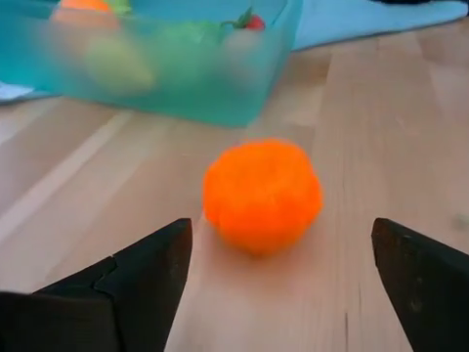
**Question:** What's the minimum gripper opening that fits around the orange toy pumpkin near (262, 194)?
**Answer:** approximately 0.047 m

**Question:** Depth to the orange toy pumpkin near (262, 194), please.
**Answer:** approximately 0.119 m

